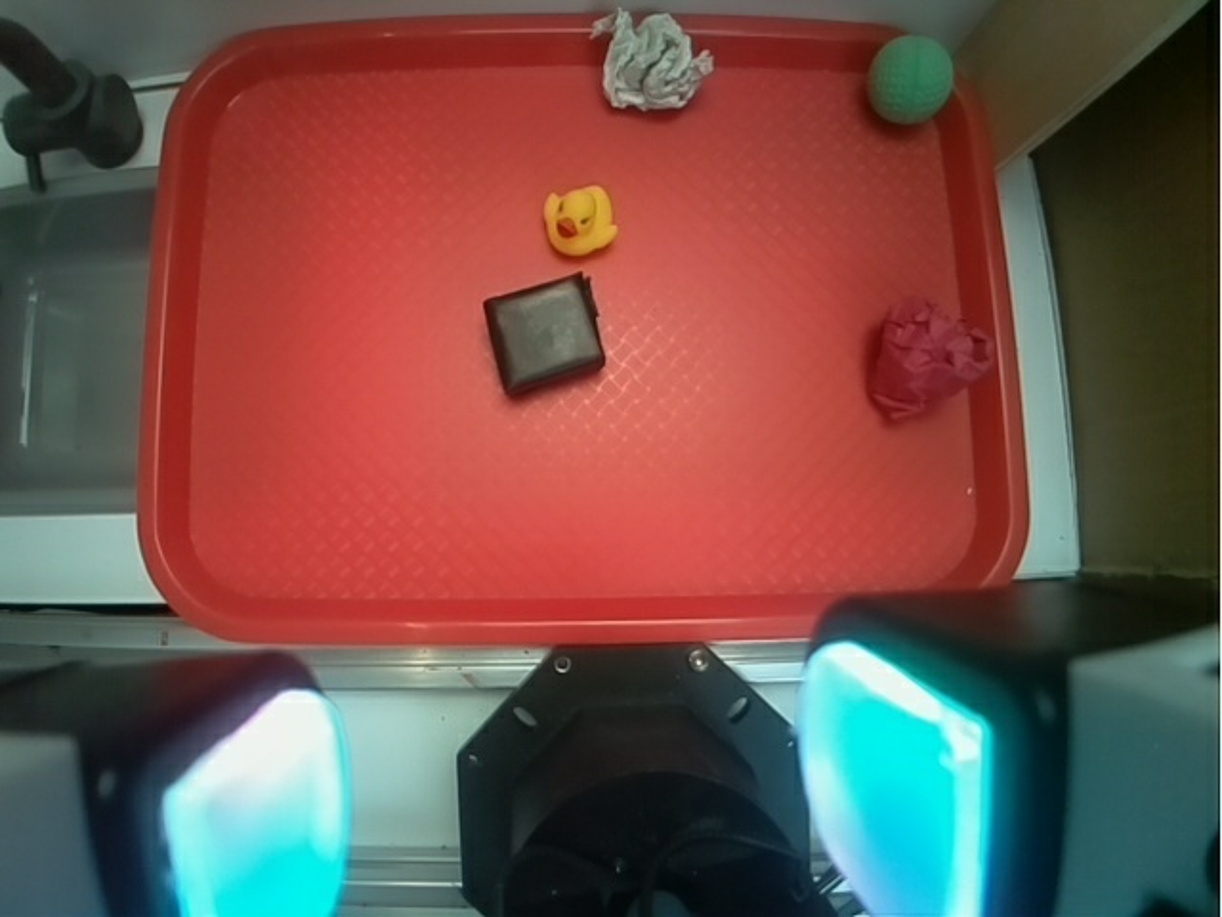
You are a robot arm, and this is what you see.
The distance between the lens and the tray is 28.9 cm.
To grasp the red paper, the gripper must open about 4.9 cm.
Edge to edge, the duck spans 3.2 cm.
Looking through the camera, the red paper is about 26.5 cm away.
